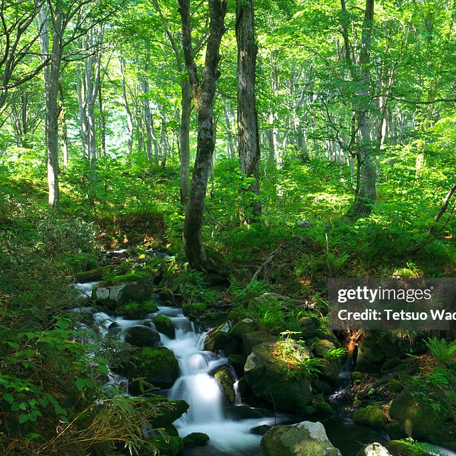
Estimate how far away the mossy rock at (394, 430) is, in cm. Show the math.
Edges: (384, 430), (404, 430)
Physical size ~ 30.2 cm
Size in the image = 404 - 384 = 20 px
Focal length ~ 400 px
Distance = focal length * physical size / size in the image = 400 * 30.2 / 20 = 604.0 cm
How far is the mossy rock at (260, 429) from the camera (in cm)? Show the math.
Edges: (249, 432), (271, 427)
Physical size ~ 34.4 cm
Size in the image = sqrt((271 - 249)**2 + (432 - 427)**2) = 23 px
Distance = focal length * physical size / size in the image = 400 * 34.4 / 23 = 598.3 cm
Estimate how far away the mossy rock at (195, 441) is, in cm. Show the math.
Edges: (182, 442), (209, 437)
Physical size ~ 40.0 cm
Size in the image = sqrt((209 - 182)**2 + (442 - 437)**2) = 27 px
Distance = focal length * physical size / size in the image = 400 * 40.0 / 27 = 592.6 cm
